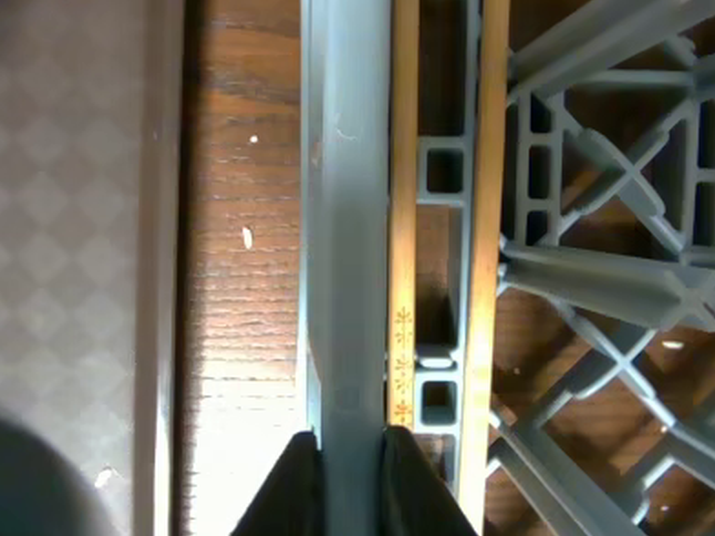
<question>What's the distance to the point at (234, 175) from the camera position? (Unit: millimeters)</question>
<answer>177 mm</answer>
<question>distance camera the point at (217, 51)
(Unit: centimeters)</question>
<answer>17.4 cm</answer>
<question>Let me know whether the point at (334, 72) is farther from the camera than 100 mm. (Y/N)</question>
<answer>N</answer>
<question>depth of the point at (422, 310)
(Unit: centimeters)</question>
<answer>18.3 cm</answer>
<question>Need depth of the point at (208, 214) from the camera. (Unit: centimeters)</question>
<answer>17.8 cm</answer>
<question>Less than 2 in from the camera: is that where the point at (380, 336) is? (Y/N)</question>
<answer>N</answer>
